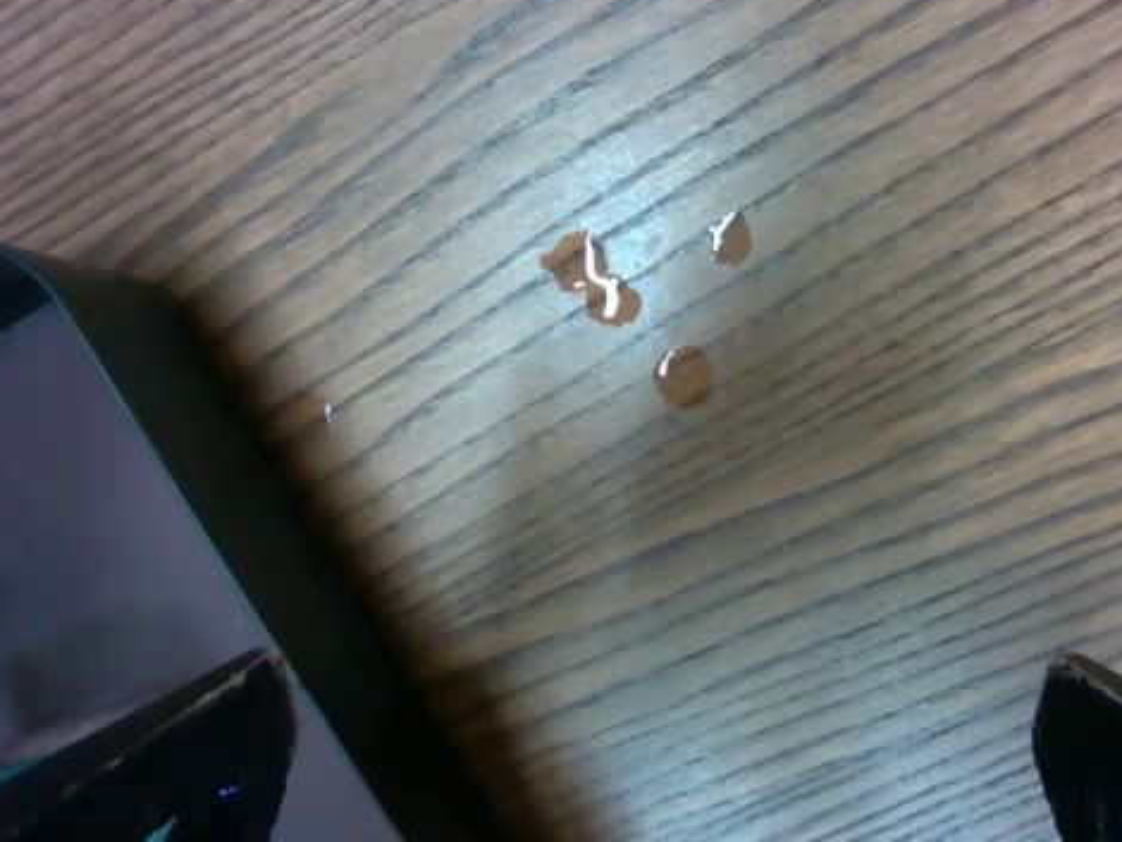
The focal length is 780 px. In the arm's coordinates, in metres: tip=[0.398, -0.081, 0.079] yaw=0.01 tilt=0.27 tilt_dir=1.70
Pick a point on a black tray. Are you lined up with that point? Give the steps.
Black tray: pixel (48, 483)
Spot straight below the gripper: (675, 505)
Offset right in the picture ≈ -0.148 m
Offset up in the picture ≈ 0.003 m
Picture right, in the arm's axes = (cos(yaw), sin(yaw)) = (cos(0.01), sin(0.01)) = (1.000, 0.010)
Picture up, in the arm's axes = (-sin(yaw), cos(yaw)) = (-0.010, 1.000)
Move = offset right × picture right + offset up × picture up = -0.148 × (1.000, 0.010) + 0.003 × (-0.010, 1.000) = (-0.148, 0.002) m
New position = tip + move = (0.398, -0.081) + (-0.148, 0.002) = (0.250, -0.079) m
Distance to move = √((-0.148)² + 0.002²) = 0.148 m
Lined up (within 0.02 m)? 0.148 ≥ 0.02, so no
